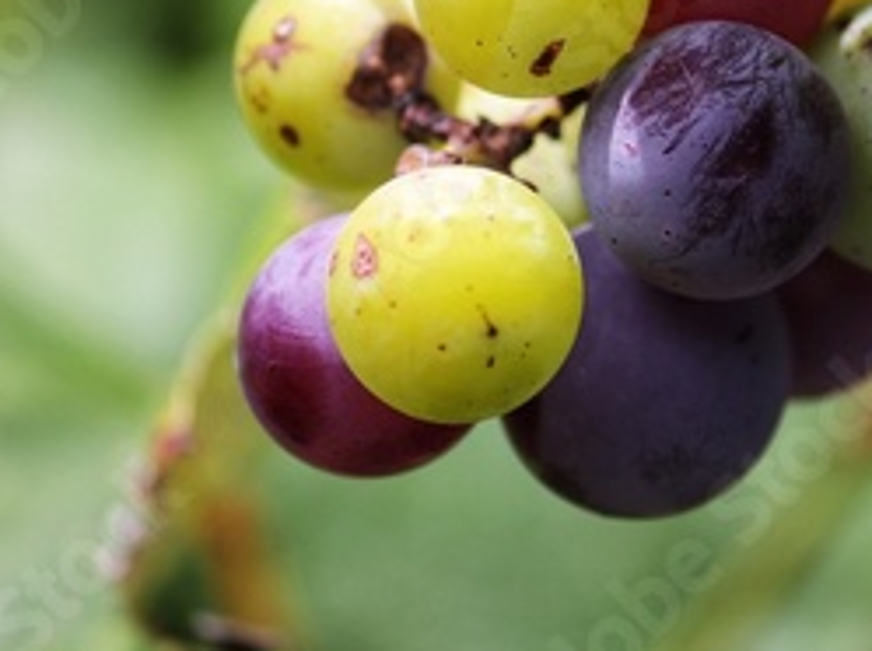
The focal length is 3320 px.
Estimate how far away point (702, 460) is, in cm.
19.6
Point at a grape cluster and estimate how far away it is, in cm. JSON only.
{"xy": [621, 166], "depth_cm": 18.7}
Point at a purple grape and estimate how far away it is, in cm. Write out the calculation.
Location: (656, 397)
Edges: (534, 474), (782, 316)
Size in pixels = sqrt((782 - 534)^2 + (474 - 316)^2) = 294 px
Actual size ≈ 1.7 cm
Depth = focal length * actual size / size in pixels = 3320 * 1.7 / 294 = 19.2 cm
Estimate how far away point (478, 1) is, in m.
0.188
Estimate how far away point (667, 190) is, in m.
0.185
